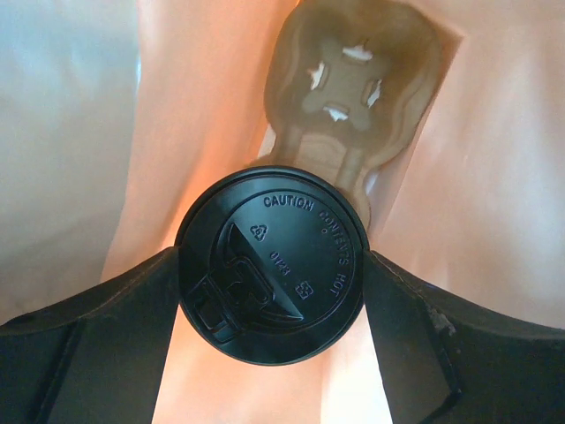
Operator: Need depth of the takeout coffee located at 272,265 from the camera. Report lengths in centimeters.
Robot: 14.4 centimetres
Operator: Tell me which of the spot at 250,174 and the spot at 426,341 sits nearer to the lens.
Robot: the spot at 426,341
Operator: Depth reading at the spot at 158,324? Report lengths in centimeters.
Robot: 11.7 centimetres
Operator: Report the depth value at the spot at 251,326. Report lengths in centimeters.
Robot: 14.1 centimetres
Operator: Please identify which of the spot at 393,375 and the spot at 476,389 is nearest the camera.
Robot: the spot at 476,389
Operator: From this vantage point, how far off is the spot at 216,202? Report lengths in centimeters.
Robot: 14.3 centimetres
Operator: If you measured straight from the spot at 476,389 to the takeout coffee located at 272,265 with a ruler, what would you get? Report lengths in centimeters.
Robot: 9.0 centimetres
